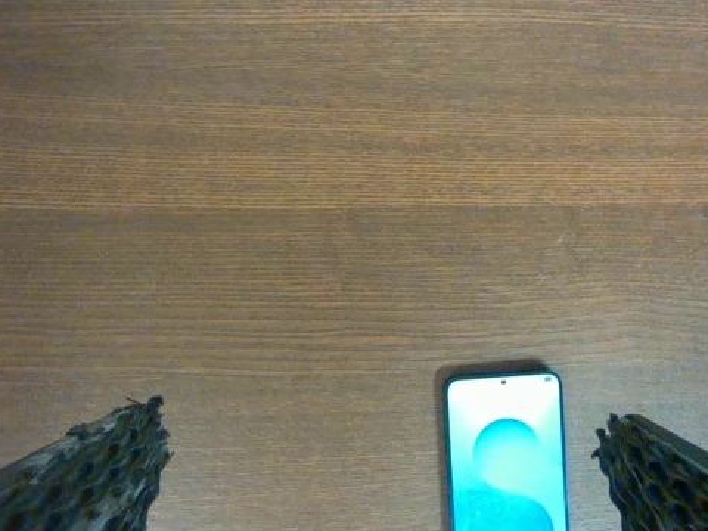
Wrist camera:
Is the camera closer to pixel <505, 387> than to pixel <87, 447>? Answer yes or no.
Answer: no
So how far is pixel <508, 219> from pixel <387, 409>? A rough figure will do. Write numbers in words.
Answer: fifteen centimetres
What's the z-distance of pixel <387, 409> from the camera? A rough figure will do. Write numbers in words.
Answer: thirty centimetres
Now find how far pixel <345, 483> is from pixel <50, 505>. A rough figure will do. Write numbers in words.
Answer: twenty-five centimetres
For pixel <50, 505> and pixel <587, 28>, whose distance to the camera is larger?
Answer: pixel <587, 28>
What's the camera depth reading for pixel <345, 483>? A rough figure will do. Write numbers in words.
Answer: thirty centimetres
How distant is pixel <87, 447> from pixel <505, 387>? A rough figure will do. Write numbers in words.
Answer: twenty-six centimetres
